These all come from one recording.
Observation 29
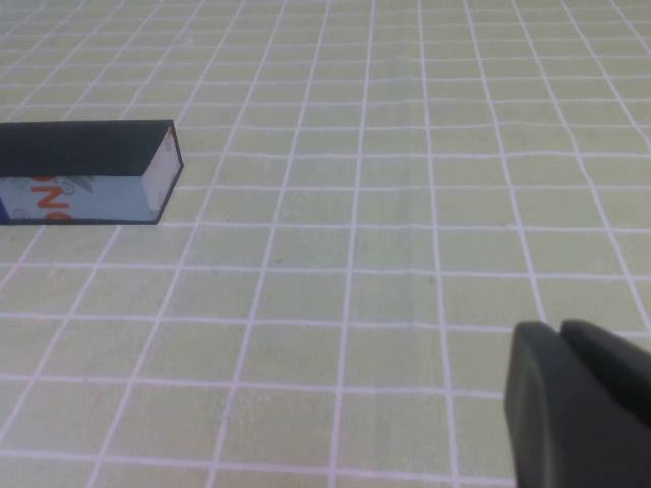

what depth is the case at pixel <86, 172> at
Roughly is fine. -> 356 millimeters
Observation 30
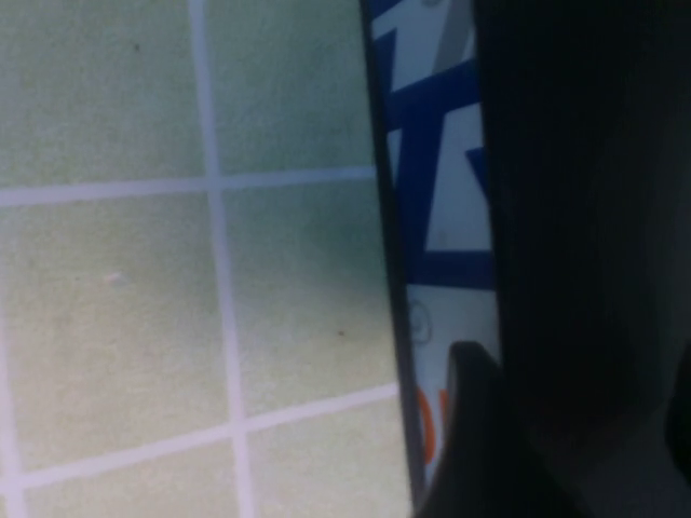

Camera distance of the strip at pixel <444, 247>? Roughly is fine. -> 130 millimeters
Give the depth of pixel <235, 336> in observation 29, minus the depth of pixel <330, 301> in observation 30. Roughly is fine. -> 168 millimeters
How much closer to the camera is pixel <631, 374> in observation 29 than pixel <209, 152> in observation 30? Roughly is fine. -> 30 millimeters
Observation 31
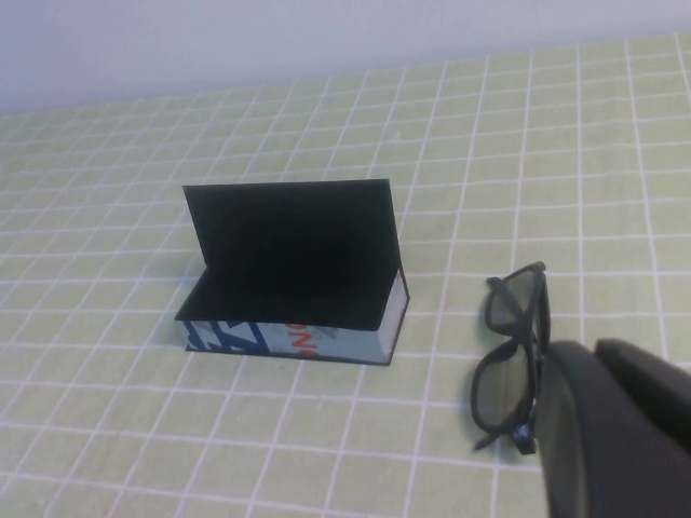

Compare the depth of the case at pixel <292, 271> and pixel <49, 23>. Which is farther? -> pixel <49, 23>
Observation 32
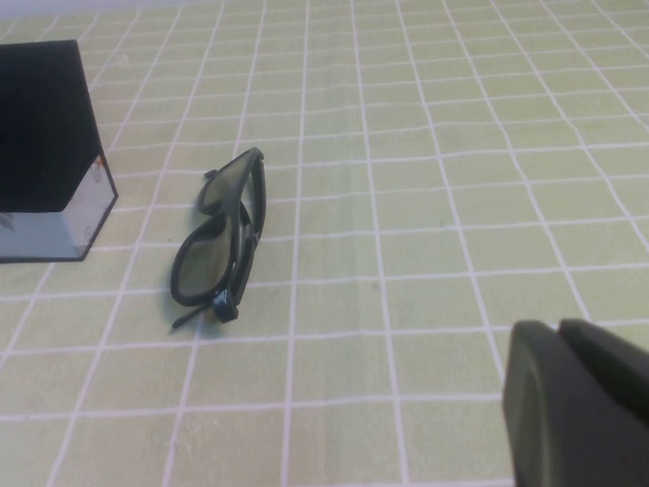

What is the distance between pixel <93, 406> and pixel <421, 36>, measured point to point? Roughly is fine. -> 445 millimeters
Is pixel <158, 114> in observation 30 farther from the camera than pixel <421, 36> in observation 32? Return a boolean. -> false
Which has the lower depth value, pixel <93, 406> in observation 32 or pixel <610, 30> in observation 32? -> pixel <93, 406> in observation 32
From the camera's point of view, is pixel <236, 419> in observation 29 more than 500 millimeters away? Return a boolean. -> false
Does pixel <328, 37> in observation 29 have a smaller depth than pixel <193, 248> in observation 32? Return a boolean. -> false
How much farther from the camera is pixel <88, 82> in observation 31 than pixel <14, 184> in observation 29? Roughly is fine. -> 550 millimeters
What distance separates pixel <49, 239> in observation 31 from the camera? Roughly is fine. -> 700 millimeters
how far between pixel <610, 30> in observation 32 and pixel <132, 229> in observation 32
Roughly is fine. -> 448 millimeters
